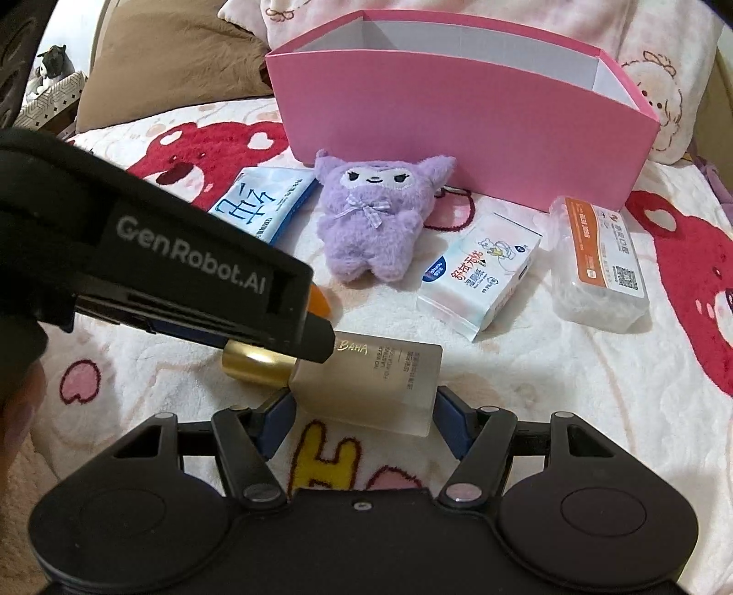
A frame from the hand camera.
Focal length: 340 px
distance the spot at pixel (535,240) and the frosted foundation bottle located at (380,389)
Report lengths in m. Roughly is fine. -> roughly 0.15 m
distance the open pink box located at (458,133) and the spot at pixel (161,458)
Report lengths in m. Roughly is fine. -> roughly 0.25 m
distance the spot at pixel (230,364) and the brown cushion located at (174,60)
Report lengths in m. Roughly is fine. -> roughly 0.55 m
distance the spot at pixel (379,94) and the spot at pixel (490,315)
Report lengths in m. Roughly is fine. -> roughly 0.17 m
